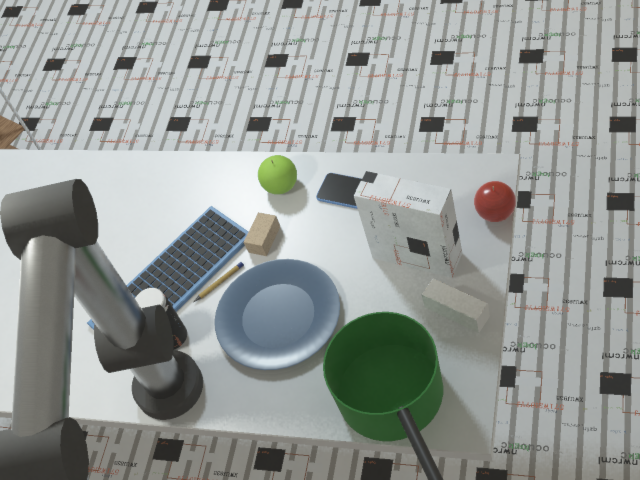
Prompt: How far off is the plate @ (x=277, y=314) from whoever took this picture?
a: 3.0 ft
b: 14.1 ft
c: 1.4 ft
d: 6.5 ft
Response: d

Prompt: What distance separates the plate @ (x=277, y=314) from the pot @ (x=386, y=380)?
a: 3.3 ft
b: 2.1 ft
c: 0.9 ft
d: 1.4 ft
Response: c

Prompt: Tell me how far into the scene the pot @ (x=386, y=380) sits, measured from the camera.
a: 6.1 ft
b: 4.3 ft
c: 2.1 ft
d: 3.0 ft
Response: a

